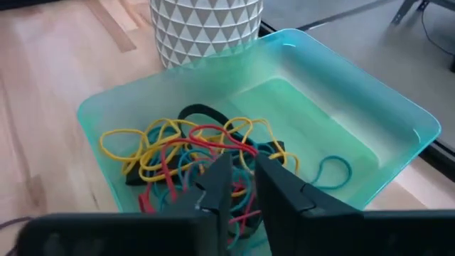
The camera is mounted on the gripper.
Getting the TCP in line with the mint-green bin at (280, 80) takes 6 centimeters right and 0 centimeters up.
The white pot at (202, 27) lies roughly 17 centimeters from the fingertips.
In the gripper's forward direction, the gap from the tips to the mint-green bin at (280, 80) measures 22 centimeters.
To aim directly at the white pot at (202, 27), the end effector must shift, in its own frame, up.
